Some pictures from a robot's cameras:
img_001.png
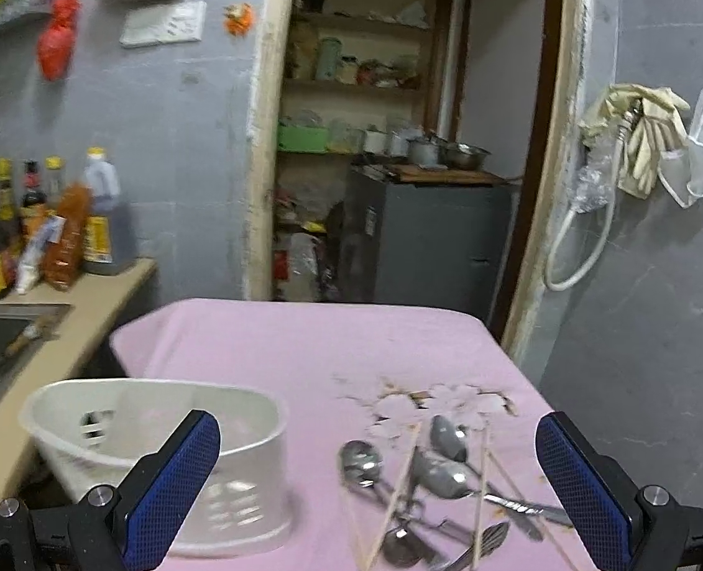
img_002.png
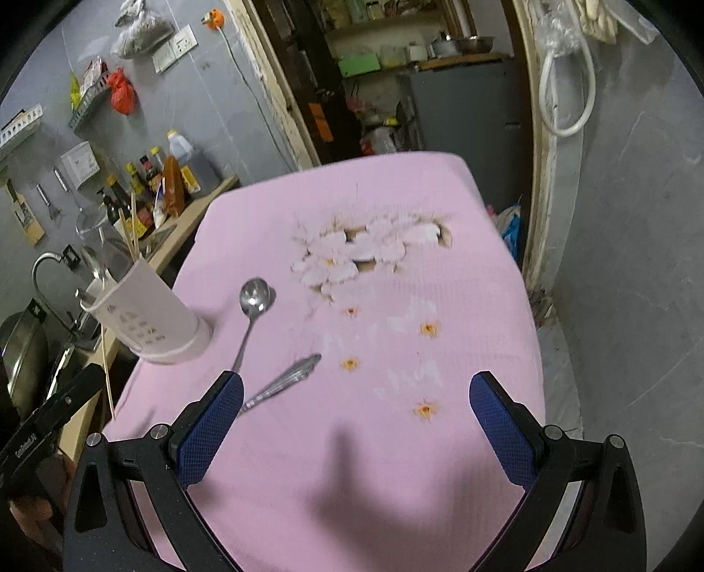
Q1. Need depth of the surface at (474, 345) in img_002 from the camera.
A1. From the lens, the surface at (474, 345) in img_002 is about 7.3 inches away.

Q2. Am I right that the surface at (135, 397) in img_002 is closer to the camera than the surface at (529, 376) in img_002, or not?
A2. Nope

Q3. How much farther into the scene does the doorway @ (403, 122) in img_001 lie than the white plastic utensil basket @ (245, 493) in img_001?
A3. The depth offset of the doorway @ (403, 122) in img_001 relative to the white plastic utensil basket @ (245, 493) in img_001 is 71.2 inches.

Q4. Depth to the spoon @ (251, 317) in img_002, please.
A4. From the lens, the spoon @ (251, 317) in img_002 is about 11.1 inches away.

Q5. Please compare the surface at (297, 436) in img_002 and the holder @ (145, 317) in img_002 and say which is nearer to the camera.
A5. Of the holder @ (145, 317) in img_002 and the surface at (297, 436) in img_002, the one nearer the lens is the surface at (297, 436) in img_002.

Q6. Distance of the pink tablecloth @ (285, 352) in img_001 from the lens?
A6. The camera sees the pink tablecloth @ (285, 352) in img_001 at a depth of 19.1 inches.

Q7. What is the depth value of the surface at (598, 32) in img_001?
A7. The distance between the camera and the surface at (598, 32) in img_001 comes out to 26.2 inches.

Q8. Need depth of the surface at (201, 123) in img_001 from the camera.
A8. Looking through the camera, the surface at (201, 123) in img_001 is about 26.5 inches away.

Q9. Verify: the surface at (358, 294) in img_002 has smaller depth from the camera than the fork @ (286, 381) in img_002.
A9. Nope

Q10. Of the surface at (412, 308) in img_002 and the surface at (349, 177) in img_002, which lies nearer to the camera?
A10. Between the surface at (412, 308) in img_002 and the surface at (349, 177) in img_002, the lens is nearest to the surface at (412, 308) in img_002.

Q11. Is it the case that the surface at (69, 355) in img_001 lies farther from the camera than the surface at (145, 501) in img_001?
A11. Yep

